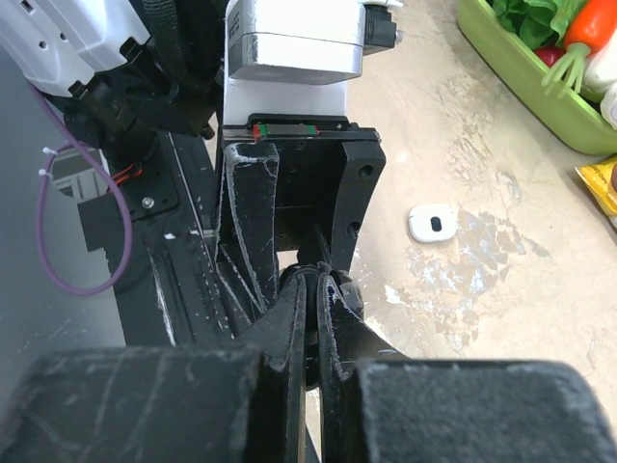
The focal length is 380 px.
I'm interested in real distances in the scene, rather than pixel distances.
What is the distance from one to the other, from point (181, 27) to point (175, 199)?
291 millimetres

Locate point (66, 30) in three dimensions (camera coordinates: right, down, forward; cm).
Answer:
(-15.7, -13.0, 23.5)

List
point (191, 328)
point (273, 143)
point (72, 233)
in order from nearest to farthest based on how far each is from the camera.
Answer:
point (273, 143)
point (191, 328)
point (72, 233)

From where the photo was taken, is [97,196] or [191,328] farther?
[97,196]

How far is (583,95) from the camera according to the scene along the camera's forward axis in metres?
0.455

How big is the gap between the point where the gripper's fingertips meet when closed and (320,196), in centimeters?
6.6

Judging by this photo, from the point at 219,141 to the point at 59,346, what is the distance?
0.359 meters

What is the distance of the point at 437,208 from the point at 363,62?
25.1cm

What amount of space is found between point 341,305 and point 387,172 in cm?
39.7

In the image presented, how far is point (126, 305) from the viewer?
0.416 m

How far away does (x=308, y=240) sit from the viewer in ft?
0.708

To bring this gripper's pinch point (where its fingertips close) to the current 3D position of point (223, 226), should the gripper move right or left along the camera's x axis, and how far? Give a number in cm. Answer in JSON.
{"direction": "left", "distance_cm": 4.7}

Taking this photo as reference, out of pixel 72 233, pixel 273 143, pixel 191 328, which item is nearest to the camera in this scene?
pixel 273 143

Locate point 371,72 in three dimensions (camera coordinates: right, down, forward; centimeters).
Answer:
(7.9, -23.3, 53.6)

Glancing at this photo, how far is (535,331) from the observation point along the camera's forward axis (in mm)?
419

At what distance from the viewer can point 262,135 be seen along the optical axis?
6.44 inches

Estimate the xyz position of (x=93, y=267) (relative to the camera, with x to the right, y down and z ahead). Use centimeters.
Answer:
(-25.5, 3.5, 43.1)

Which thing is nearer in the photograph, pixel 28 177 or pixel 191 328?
pixel 191 328

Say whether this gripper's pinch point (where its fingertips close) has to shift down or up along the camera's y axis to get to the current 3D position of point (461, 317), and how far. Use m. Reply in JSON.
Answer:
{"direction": "down", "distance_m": 0.072}

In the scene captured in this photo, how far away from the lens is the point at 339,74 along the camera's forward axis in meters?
0.131

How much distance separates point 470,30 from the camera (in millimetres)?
529

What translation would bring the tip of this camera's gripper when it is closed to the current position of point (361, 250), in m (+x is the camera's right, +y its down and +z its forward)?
(0.054, -0.003, 0.299)

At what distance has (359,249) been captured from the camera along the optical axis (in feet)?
1.471

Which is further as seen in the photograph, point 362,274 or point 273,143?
point 362,274

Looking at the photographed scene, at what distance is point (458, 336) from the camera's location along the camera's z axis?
16.39 inches

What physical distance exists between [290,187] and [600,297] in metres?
0.427

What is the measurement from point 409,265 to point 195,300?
0.247m
